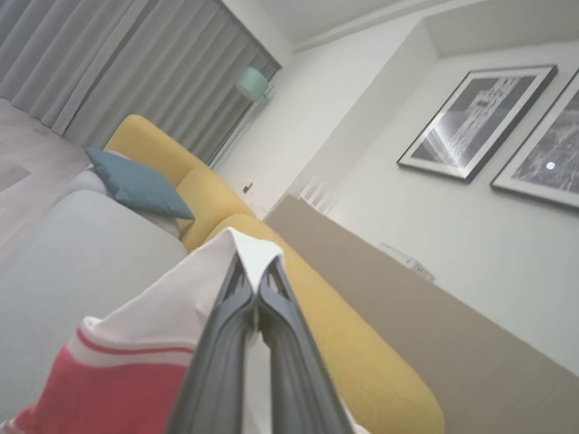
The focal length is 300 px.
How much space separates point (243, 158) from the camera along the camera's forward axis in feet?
8.84

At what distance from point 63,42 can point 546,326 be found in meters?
3.84

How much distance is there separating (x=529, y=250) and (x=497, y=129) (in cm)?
58.0

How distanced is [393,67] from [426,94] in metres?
0.25

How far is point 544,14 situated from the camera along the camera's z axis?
1383 millimetres

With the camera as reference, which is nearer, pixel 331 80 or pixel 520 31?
pixel 520 31

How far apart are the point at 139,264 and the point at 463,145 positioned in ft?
4.75

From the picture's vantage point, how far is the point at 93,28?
2.61m

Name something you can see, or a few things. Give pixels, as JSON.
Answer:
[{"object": "garment", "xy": [151, 337]}]

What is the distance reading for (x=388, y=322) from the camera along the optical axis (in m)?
0.93

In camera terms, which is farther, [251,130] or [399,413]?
[251,130]

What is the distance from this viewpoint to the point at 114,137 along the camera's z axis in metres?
2.29

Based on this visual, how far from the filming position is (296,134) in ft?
7.09

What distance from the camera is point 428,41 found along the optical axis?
1.90 metres

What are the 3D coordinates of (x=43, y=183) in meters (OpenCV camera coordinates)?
(-1.515, -0.213, 1.628)

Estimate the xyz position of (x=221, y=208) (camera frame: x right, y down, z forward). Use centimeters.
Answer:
(-36.2, -4.7, 154.1)

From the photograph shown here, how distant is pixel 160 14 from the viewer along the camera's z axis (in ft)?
9.35

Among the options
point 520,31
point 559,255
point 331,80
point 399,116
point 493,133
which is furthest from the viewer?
point 331,80
